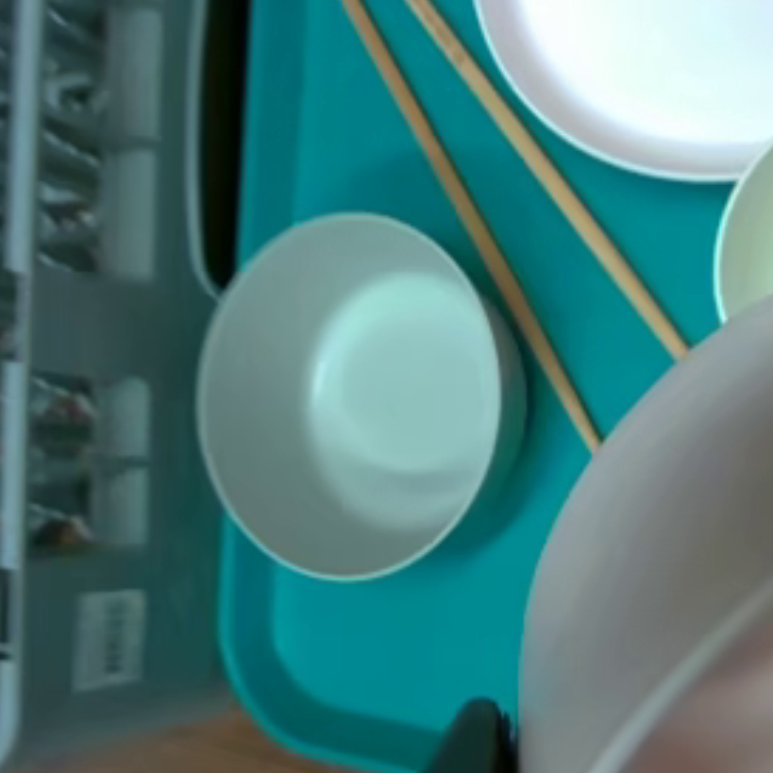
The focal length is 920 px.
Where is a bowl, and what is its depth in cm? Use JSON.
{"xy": [363, 375], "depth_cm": 34.8}
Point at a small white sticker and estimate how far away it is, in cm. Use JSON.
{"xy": [111, 613], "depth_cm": 31.7}
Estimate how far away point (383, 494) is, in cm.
34.0
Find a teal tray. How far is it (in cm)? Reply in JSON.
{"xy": [363, 658], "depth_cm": 35.0}
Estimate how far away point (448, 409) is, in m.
0.332
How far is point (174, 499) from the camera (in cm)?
34.0
